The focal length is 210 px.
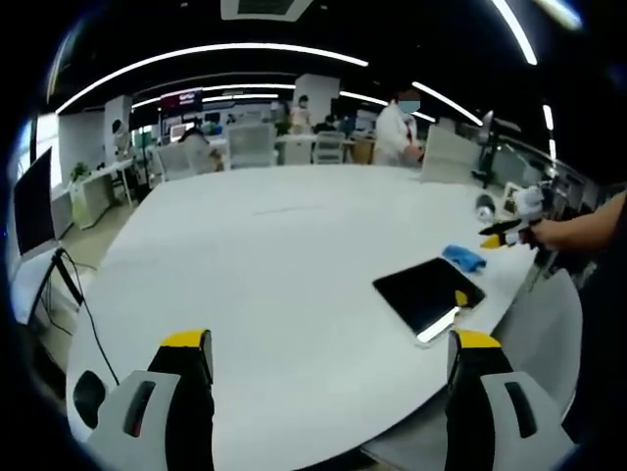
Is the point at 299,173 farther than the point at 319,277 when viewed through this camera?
Yes

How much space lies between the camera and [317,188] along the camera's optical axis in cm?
83.1

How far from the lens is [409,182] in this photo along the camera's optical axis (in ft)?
3.645

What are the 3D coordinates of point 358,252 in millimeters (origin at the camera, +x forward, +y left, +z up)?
(462, -77, -30)

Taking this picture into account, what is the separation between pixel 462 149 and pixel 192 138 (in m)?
2.554

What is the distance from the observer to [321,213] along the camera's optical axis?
627mm

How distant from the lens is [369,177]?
3.555 feet

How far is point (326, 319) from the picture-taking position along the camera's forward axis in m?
0.304

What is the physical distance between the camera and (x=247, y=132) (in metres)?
1.705

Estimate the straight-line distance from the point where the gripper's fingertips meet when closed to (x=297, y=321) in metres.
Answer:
0.189

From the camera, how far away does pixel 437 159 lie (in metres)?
1.131

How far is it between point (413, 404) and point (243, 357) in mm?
231

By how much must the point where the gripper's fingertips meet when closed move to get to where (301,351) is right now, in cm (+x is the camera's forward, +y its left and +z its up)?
(12.7, 2.8, -10.1)

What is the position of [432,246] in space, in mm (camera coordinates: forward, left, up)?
(510, -295, -20)

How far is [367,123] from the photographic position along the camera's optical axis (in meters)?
5.088

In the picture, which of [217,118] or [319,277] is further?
[217,118]

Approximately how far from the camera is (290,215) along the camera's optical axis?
600 millimetres

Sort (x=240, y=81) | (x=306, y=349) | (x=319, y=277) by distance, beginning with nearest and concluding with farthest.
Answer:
(x=306, y=349)
(x=319, y=277)
(x=240, y=81)

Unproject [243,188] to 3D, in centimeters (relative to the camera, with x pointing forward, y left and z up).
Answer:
(78.6, 32.8, 20.5)

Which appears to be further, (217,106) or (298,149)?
(217,106)

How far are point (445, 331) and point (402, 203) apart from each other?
58.3 cm

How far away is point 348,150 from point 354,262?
155.77 inches

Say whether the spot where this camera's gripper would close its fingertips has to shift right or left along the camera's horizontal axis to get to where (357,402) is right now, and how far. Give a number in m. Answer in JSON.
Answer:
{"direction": "right", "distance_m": 0.042}

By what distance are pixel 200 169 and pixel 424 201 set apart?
2124mm

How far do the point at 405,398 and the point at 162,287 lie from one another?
0.444 metres

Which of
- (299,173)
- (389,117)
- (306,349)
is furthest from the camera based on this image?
(389,117)

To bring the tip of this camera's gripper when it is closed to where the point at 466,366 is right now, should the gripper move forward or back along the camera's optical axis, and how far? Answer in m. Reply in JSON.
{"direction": "back", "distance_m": 0.062}
